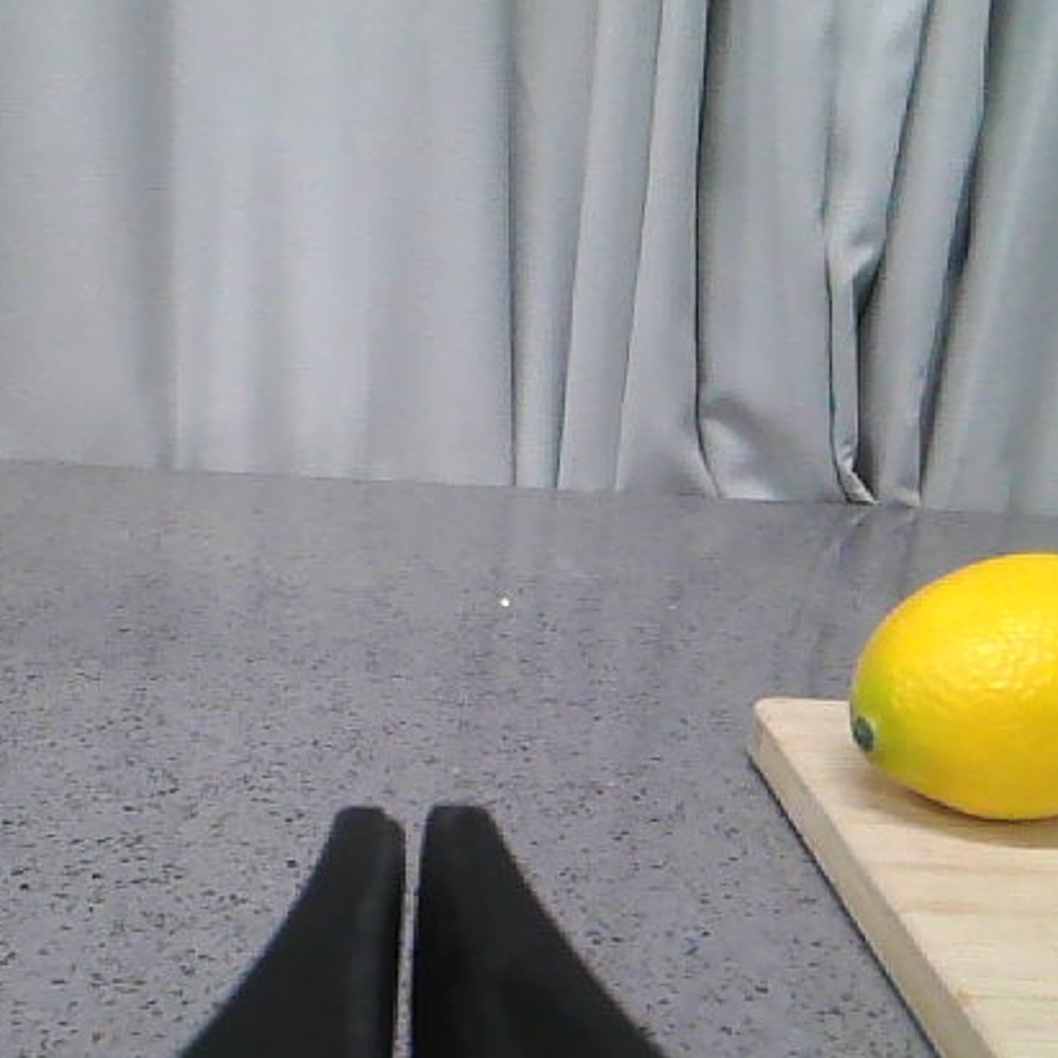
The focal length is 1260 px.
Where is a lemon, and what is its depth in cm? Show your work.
Pixel: (1023, 684)
Edges: (1022, 553), (1022, 820)
Span in pixels = 820 - 553 = 267 px
Actual span ~ 6.8 cm
Distance = focal length * actual span / span in pixels = 1260 * 6.8 / 267 = 32.1 cm
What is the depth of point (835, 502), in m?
0.726
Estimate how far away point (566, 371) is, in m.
0.712
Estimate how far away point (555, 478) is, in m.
0.730
